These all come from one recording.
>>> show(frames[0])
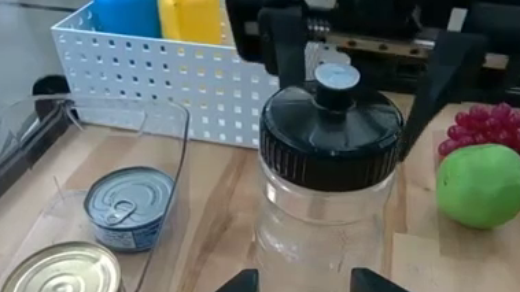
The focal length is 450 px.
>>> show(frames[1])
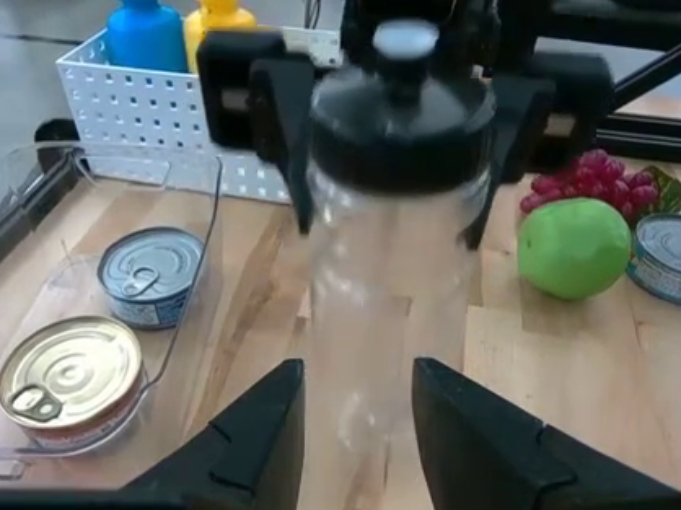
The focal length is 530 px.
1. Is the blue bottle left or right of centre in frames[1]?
left
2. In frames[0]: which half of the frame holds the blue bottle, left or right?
left
